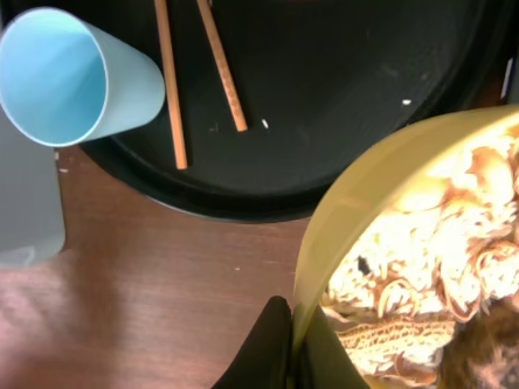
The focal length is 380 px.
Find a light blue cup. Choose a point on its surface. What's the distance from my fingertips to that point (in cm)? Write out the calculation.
Where the fingertips would meet: pixel (291, 317), depth ~ 9.5 cm
Light blue cup: pixel (78, 84), depth ~ 25.9 cm
Forward = object depth - fingertip depth = 25.9 - 9.5 = 16.4 cm
Right of the fingertips ~ -14.7 cm
Down from the fingertips ~ -9.9 cm
Straight-line distance = sqrt(forward**2 + right**2 + down**2) = sqrt(16.4**2 + (-14.7)**2 + (-9.9)**2) = 24.1 cm
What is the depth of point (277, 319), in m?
0.079
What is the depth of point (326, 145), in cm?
27.6
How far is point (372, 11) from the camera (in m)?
0.256
